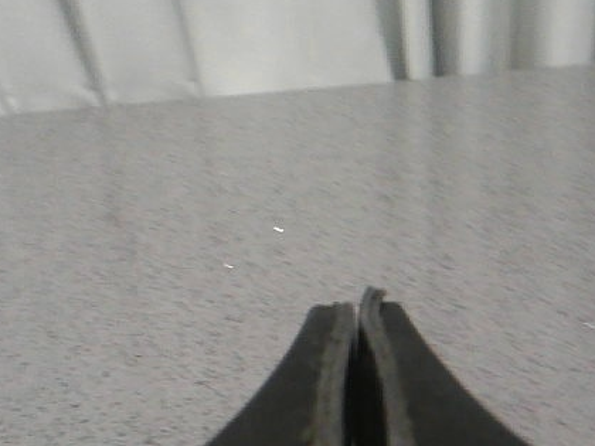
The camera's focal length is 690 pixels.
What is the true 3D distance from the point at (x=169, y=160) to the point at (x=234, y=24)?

17.9 centimeters

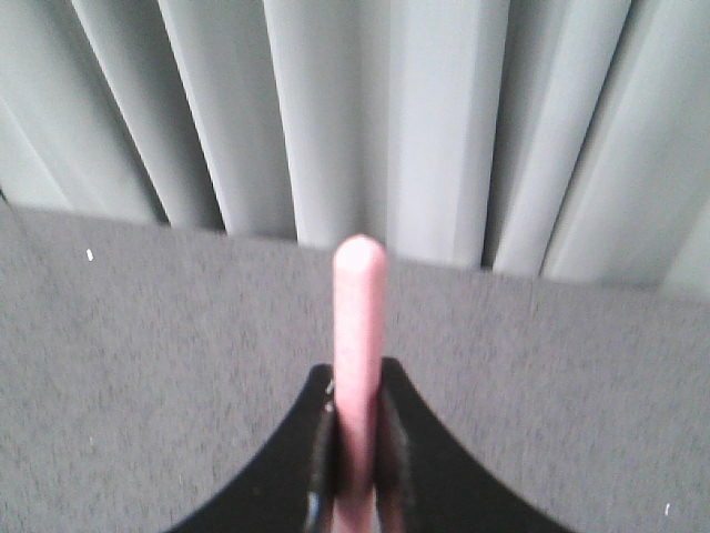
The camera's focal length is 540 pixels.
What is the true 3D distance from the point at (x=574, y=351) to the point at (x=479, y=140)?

18.5 centimeters

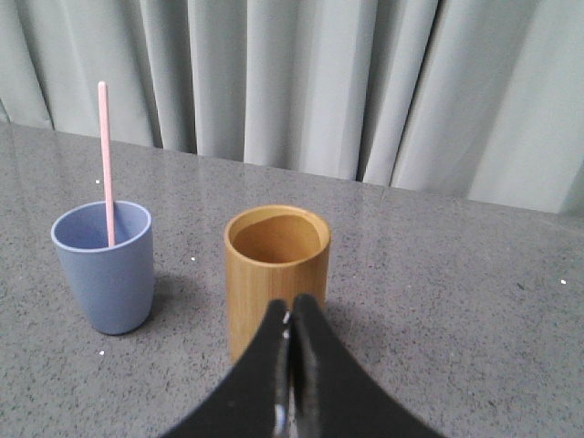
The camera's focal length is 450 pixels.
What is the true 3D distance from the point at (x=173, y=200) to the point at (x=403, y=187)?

34.0 centimeters

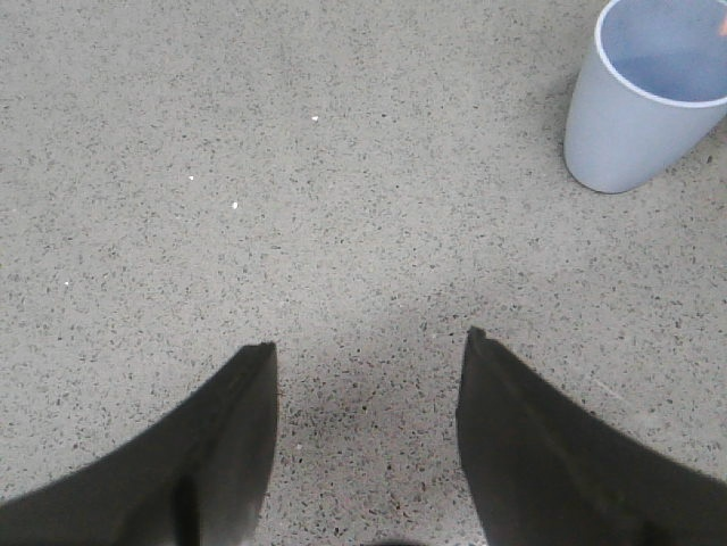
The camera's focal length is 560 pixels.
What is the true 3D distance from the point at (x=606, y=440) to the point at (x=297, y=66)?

38.1 centimeters

